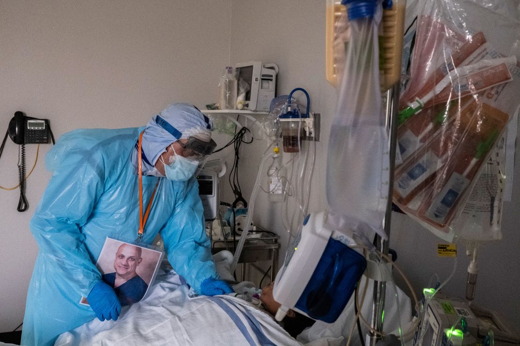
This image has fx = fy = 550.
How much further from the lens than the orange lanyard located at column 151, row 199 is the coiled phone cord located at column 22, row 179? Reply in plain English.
I'd say 0.70 metres.
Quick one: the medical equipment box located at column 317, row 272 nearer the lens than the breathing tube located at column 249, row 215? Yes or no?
Yes.
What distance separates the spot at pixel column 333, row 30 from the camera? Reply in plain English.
It's 1.20 metres away.
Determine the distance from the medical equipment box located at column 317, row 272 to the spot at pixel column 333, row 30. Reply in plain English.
About 0.53 metres apart.
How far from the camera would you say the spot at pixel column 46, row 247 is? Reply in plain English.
It's roughly 1.84 metres from the lens.
